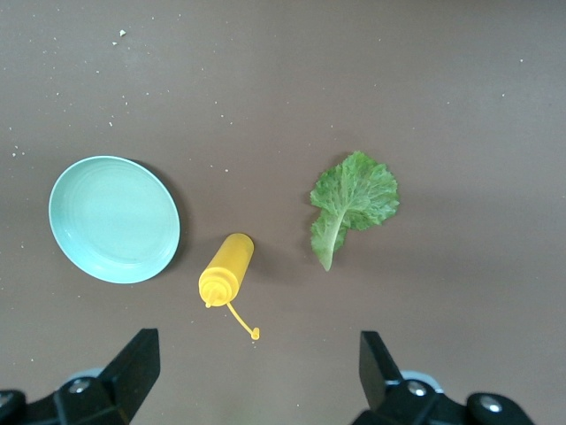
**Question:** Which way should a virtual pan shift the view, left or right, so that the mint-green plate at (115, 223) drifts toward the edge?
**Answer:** right

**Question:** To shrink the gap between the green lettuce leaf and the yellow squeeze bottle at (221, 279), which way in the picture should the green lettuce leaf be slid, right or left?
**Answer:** left

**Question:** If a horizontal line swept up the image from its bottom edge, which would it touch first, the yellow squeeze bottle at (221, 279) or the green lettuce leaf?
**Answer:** the yellow squeeze bottle

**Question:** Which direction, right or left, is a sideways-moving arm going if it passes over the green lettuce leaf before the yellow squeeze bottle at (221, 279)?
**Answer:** left

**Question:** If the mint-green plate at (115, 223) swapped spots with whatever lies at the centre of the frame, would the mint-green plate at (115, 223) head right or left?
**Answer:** right

